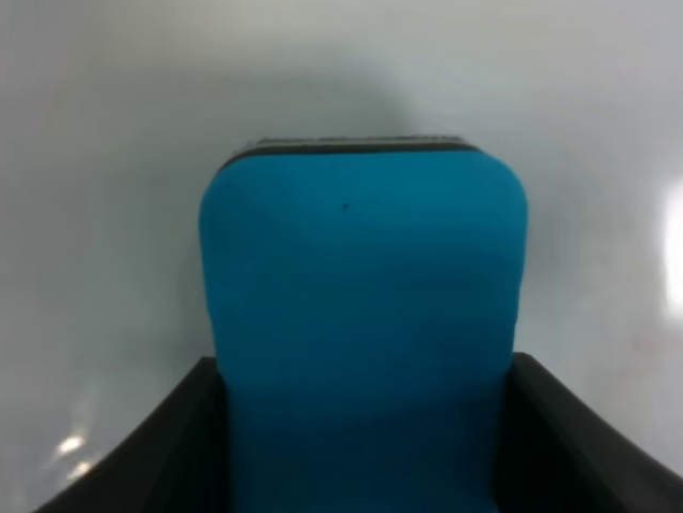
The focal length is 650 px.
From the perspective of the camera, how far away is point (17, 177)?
0.162 m

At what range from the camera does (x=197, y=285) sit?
0.165 metres

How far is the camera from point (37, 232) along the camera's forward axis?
166 millimetres

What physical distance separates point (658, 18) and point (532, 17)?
0.027m

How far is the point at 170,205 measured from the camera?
0.160m

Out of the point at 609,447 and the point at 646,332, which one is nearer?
the point at 609,447

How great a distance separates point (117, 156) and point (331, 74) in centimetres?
5.6

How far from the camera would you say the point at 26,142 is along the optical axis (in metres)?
0.160

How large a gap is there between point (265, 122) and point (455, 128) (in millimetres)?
45

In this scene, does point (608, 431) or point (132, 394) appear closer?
point (608, 431)

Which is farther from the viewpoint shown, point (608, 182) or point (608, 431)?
point (608, 182)

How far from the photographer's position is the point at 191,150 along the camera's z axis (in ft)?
0.512

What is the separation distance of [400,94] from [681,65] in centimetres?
6.1

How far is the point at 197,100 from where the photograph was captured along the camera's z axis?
0.154 metres

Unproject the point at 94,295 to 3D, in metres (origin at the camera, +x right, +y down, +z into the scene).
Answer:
(-0.064, 0.010, 0.168)

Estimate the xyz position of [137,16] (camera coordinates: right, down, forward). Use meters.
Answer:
(-0.047, -0.055, 0.150)

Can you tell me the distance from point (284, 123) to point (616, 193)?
0.079 meters

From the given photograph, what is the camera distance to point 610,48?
143mm

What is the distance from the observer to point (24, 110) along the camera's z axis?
0.518ft

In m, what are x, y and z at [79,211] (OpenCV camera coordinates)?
(-0.065, -0.011, 0.163)
